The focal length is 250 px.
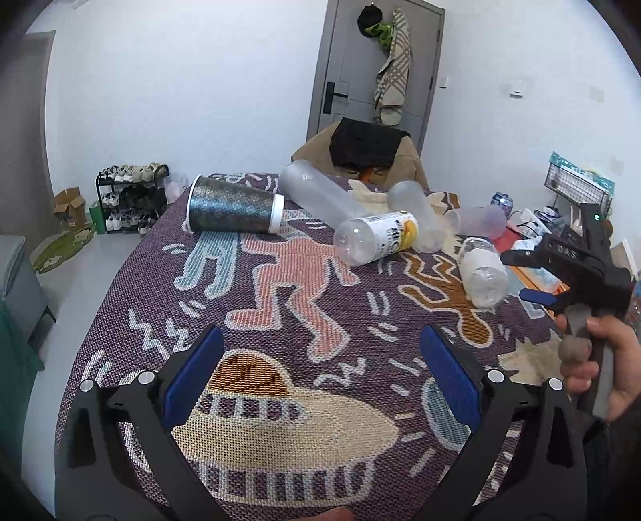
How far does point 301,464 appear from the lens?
129 millimetres

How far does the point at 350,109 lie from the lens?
1.49 meters

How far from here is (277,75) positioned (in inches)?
50.65

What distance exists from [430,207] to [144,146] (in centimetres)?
193.0

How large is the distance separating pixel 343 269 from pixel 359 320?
3.54 inches

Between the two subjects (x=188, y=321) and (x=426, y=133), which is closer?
(x=188, y=321)

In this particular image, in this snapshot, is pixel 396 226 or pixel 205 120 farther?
pixel 205 120

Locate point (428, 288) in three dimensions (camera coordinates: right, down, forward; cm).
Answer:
(15.1, 4.4, 31.9)

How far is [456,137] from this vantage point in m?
1.27

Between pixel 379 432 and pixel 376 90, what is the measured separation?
6.053 ft

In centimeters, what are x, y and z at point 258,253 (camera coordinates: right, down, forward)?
(-8.6, -0.4, 33.3)

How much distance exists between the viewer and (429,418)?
0.547 feet

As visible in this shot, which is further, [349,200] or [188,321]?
[349,200]

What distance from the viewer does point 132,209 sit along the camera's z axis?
4.897ft

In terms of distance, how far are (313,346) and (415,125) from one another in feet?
6.17

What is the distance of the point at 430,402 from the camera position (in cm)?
18.0

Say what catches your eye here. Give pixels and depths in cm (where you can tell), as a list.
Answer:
- dark patterned cup [234, 211]: 32.5 cm
- shoe rack [132, 196]: 142.6 cm
- dark jacket [366, 144]: 94.0 cm
- yellow-labelled clear bottle [376, 237]
- white-labelled clear bottle [483, 272]

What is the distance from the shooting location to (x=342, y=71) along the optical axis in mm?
1315
